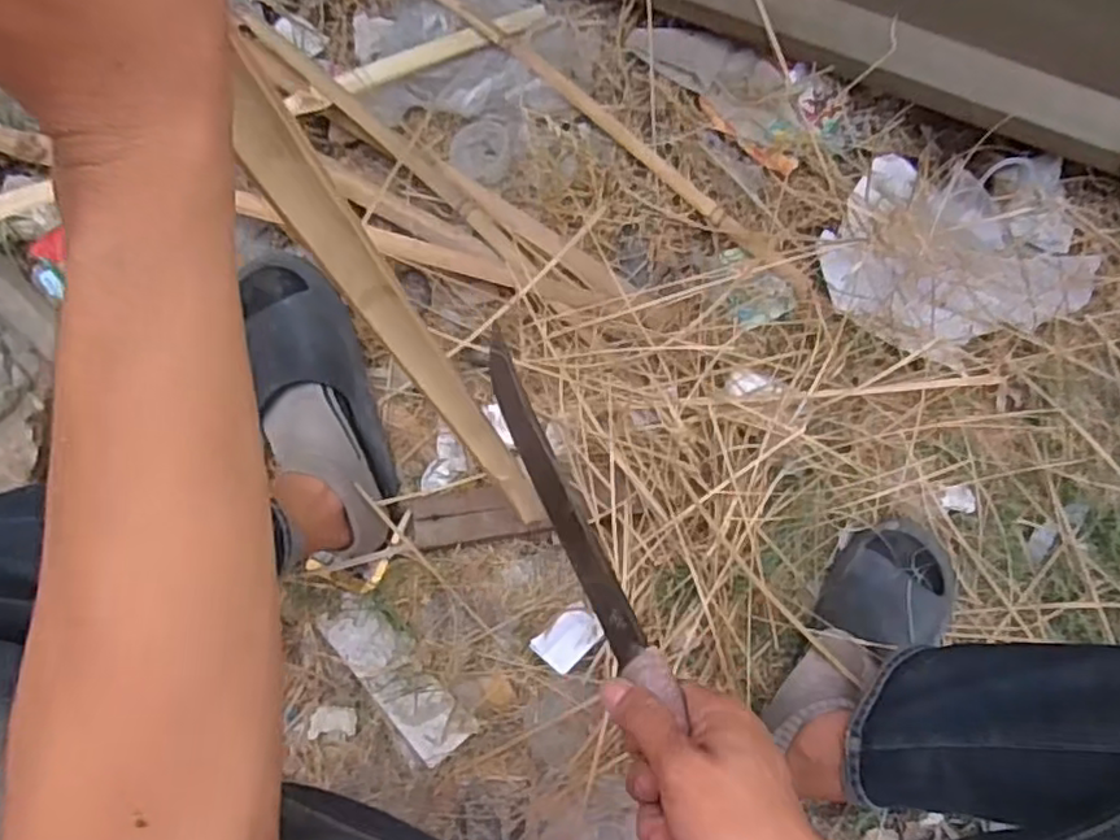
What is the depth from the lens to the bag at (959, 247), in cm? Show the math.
Edges: (817, 259), (1098, 259)
Real size parallel to the image plane ≈ 29.9 cm
Size in pixels = 1098 − 817 = 281 px
Focal length ≈ 780 px
Depth = focal length × real size / size in pixels = 780 × 29.9 / 281 = 83.0 cm
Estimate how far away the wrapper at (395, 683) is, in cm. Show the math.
Edges: (339, 607), (454, 752)
Real size parallel to the image plane ≈ 18.8 cm
Size in pixels = √((454 − 339)² + (752 − 607)²) = 185 px
Depth = focal length × real size / size in pixels = 780 × 18.8 / 185 = 79.3 cm
